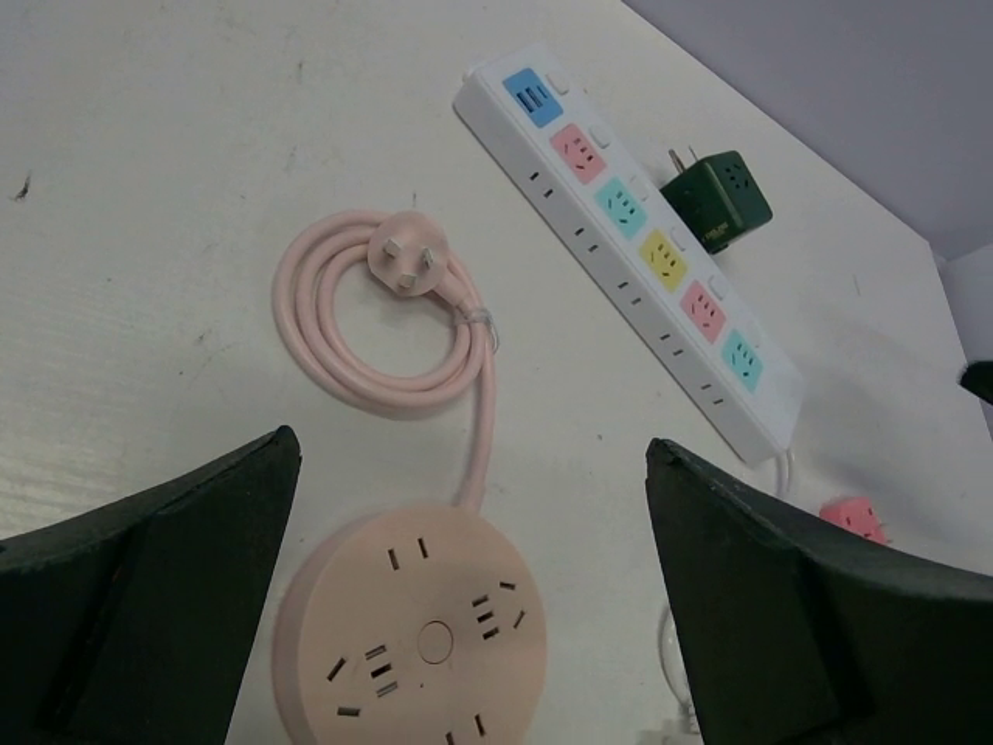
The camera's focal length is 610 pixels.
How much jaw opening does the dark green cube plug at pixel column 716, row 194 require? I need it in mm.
about 57 millimeters
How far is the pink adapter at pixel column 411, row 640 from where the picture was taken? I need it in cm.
about 21.3 centimeters
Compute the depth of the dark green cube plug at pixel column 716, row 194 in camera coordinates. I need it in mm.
about 400 millimeters
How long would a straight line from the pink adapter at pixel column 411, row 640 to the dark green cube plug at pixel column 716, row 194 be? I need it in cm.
about 33.4 centimeters
